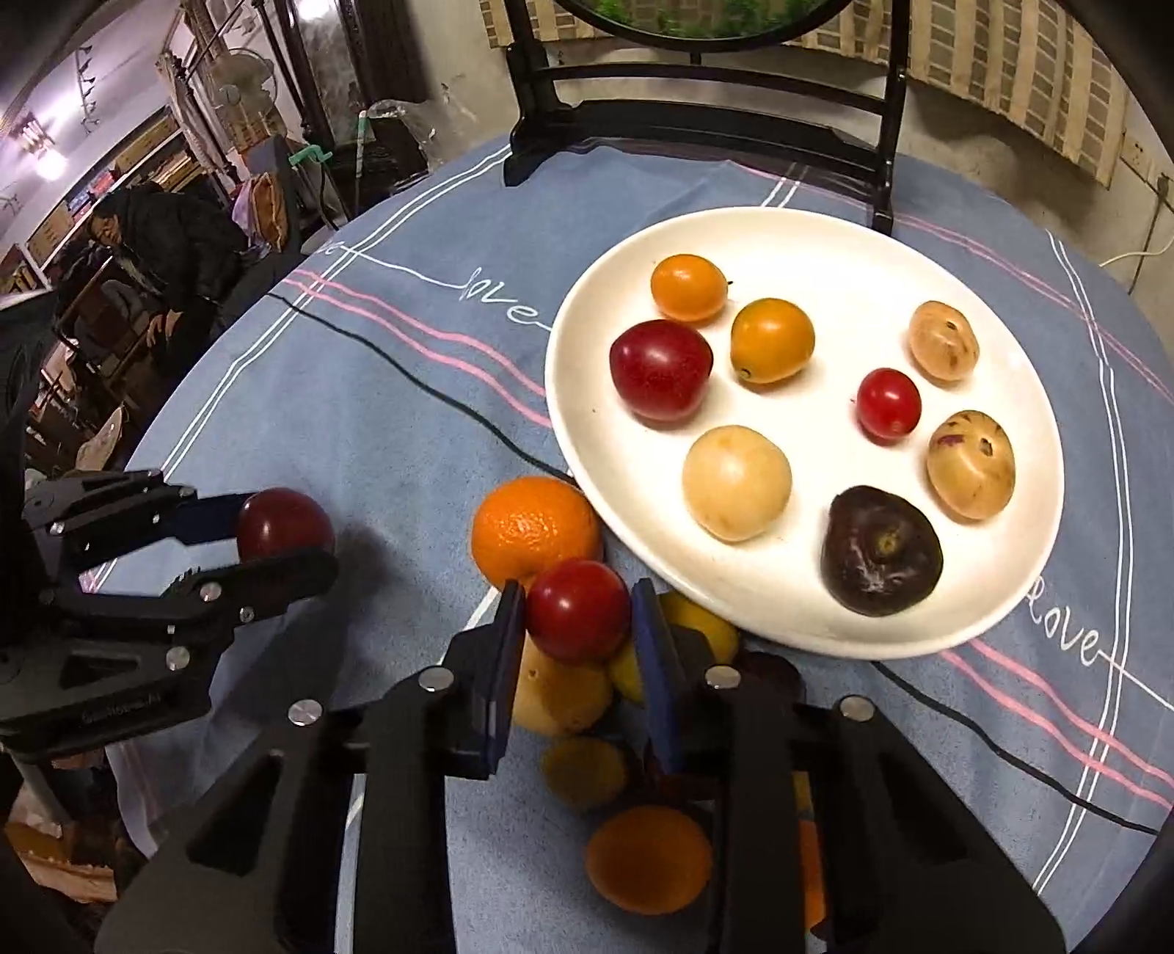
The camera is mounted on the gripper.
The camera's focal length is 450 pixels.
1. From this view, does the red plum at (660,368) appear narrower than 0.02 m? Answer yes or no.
No
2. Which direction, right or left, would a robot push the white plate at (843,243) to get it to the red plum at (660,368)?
left
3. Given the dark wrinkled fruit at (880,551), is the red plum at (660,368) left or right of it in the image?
left
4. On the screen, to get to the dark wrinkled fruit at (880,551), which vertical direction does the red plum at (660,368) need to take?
down
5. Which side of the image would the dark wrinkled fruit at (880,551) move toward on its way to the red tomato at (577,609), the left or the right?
left
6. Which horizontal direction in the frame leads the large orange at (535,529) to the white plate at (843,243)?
right
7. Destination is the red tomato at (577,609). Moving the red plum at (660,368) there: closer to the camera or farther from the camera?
closer
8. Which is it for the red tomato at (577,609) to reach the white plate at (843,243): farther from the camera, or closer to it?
farther
